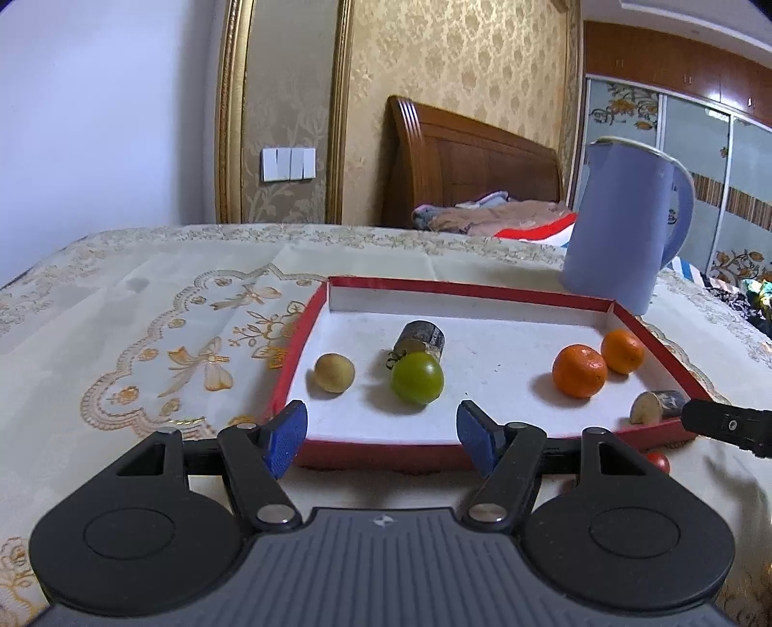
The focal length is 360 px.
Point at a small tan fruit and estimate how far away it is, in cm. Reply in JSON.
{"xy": [335, 373], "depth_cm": 23.1}
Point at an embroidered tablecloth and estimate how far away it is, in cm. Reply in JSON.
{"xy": [144, 314], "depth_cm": 31.1}
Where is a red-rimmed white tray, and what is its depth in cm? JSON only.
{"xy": [482, 292], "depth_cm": 34.4}
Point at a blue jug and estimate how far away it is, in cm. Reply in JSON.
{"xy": [622, 226], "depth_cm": 38.5}
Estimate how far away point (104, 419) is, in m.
0.184
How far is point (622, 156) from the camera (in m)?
0.355
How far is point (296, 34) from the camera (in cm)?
75.2
